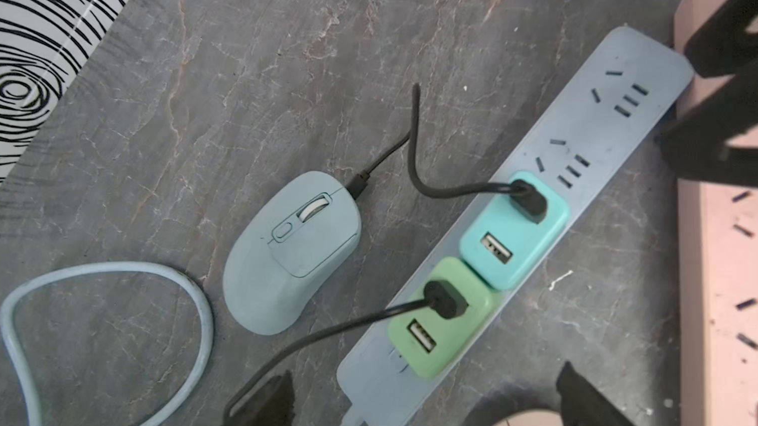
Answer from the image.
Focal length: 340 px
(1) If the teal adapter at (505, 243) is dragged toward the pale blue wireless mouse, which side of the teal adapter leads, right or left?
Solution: left
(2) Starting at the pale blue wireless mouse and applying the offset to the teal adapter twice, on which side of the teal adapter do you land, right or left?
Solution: right
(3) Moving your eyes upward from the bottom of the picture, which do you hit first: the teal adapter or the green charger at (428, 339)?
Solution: the green charger
